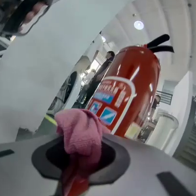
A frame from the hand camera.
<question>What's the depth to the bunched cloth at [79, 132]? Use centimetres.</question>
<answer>Approximately 7.3 cm.</answer>
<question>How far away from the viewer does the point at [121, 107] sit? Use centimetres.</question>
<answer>10.2 cm or so.</answer>
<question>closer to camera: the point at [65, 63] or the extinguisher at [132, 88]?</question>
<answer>The extinguisher at [132, 88] is nearer the lens.</answer>
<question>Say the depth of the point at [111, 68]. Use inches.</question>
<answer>The camera is 5.6 in from the point at [111, 68].</answer>
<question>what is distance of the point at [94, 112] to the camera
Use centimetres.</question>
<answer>It's roughly 11.6 cm from the lens.</answer>
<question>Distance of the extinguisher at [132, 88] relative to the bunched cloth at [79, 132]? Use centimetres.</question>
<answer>~9.4 cm</answer>
